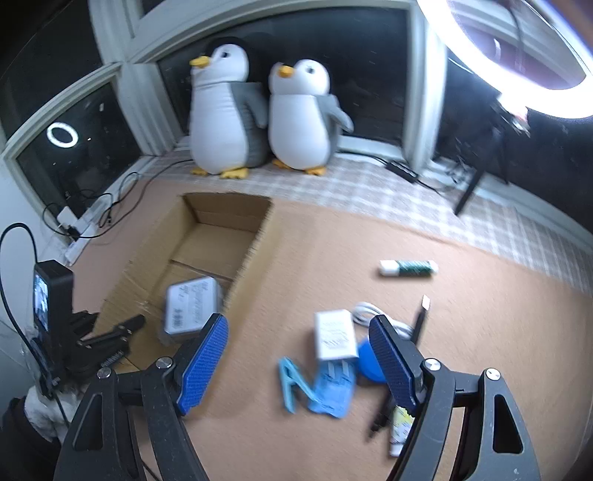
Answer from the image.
Operator: Give an estimate of the distance between point column 363, row 297 and point column 265, row 288.
A) 11.5 cm
B) 23.0 cm
Robot: A) 11.5 cm
Operator: Give an estimate of the distance between point column 118, row 171 and point column 211, row 223.
A) 32.6 cm
B) 20.9 cm
C) 13.4 cm
D) 50.9 cm
Robot: D) 50.9 cm
Operator: Give an estimate of the distance between point column 298, row 349 and point column 423, row 78.
A) 23.5 cm
B) 41.9 cm
Robot: B) 41.9 cm
Operator: Point column 298, row 349: more than 10 cm from the lens or not?
A) Yes
B) No
Robot: A) Yes
Operator: point column 211, row 223 vs point column 265, row 288, which is further away
A) point column 265, row 288
B) point column 211, row 223
Robot: B) point column 211, row 223
Operator: Point column 389, row 98 and point column 118, row 171: which one is nearer to the camera?
A) point column 389, row 98
B) point column 118, row 171
Robot: A) point column 389, row 98
